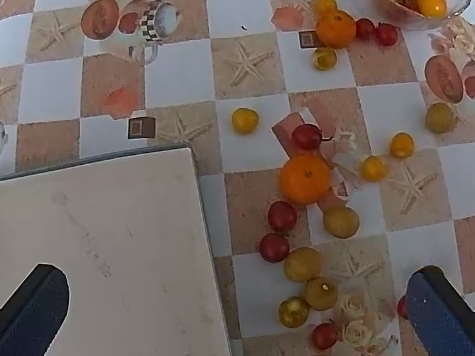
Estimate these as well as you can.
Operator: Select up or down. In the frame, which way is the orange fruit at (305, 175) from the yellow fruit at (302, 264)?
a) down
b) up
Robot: b
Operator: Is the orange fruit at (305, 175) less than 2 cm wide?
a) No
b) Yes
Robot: a
